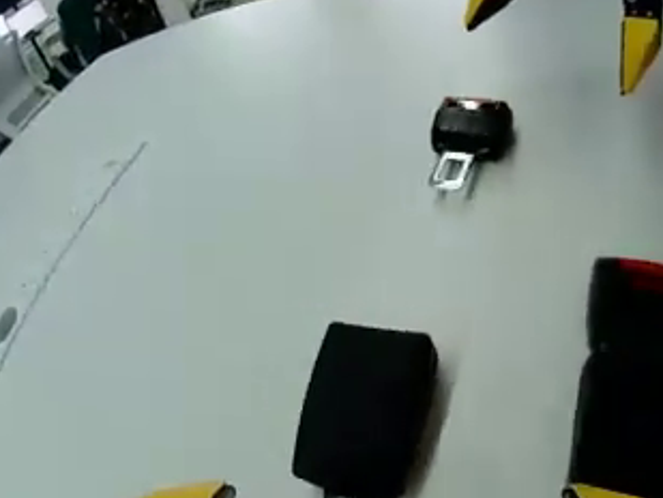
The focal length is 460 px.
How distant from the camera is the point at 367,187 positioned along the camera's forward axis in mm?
304

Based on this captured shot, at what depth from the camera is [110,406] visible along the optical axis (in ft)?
0.833

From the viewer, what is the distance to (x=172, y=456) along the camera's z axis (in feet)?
0.722

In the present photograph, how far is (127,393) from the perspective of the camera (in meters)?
0.256

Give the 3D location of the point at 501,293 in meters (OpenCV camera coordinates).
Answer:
(0.088, 0.023, 0.223)

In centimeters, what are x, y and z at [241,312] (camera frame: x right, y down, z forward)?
(-5.5, 3.7, 26.8)

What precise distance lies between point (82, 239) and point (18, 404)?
16.5 centimetres

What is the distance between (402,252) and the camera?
0.260 metres

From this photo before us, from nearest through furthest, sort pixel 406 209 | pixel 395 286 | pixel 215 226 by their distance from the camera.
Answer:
pixel 395 286 < pixel 406 209 < pixel 215 226

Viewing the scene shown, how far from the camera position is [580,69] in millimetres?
332

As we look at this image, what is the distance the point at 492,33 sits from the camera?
0.413 metres

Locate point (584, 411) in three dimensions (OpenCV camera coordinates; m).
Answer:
(0.096, 0.062, 0.146)

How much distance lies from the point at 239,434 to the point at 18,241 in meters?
0.407

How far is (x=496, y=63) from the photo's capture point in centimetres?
36.8

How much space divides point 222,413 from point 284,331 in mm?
57

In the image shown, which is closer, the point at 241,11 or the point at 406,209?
the point at 406,209

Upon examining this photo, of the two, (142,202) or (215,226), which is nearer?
(215,226)

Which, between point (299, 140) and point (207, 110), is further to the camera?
point (207, 110)

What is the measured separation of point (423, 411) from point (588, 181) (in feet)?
0.589

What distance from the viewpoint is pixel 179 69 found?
59.9 cm

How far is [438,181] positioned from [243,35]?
47.6cm

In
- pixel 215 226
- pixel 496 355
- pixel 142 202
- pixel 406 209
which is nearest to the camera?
pixel 496 355

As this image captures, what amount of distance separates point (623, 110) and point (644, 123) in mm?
21
